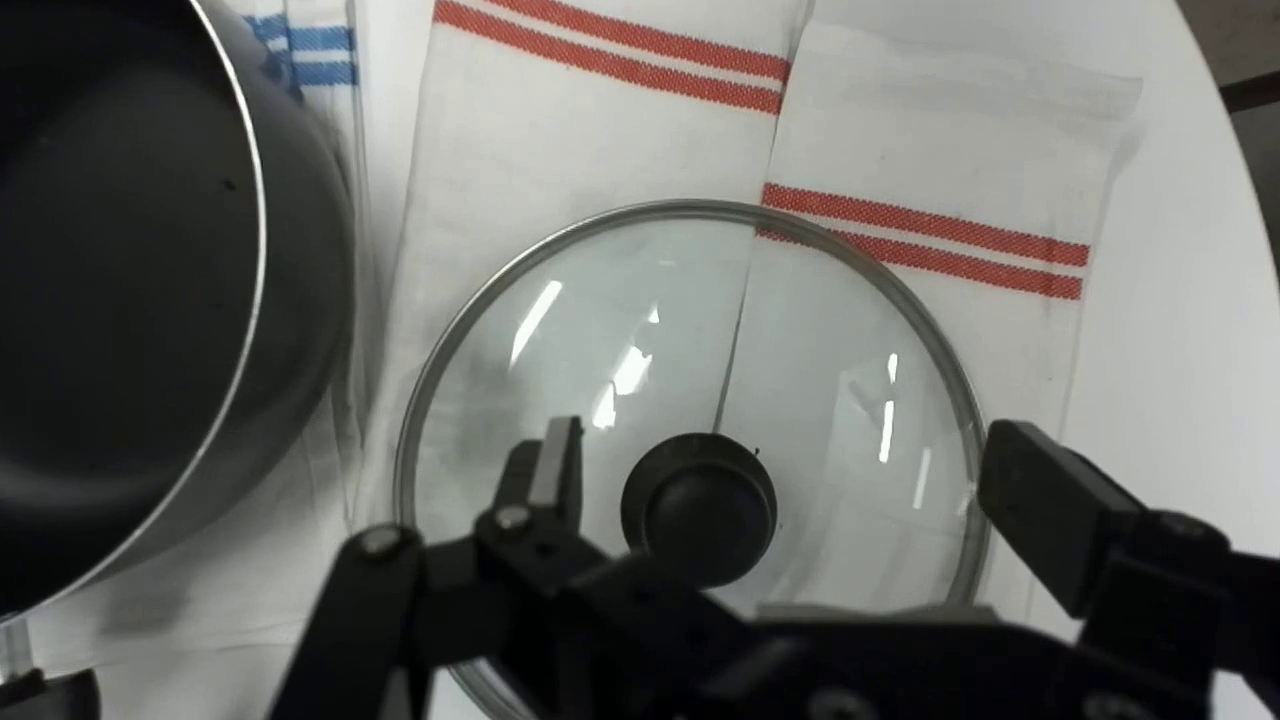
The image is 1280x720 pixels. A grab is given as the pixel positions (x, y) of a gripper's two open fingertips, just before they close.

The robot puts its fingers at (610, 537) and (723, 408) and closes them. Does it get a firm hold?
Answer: Yes

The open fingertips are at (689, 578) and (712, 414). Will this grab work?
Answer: Yes

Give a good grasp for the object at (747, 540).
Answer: [[596, 530], [786, 454]]

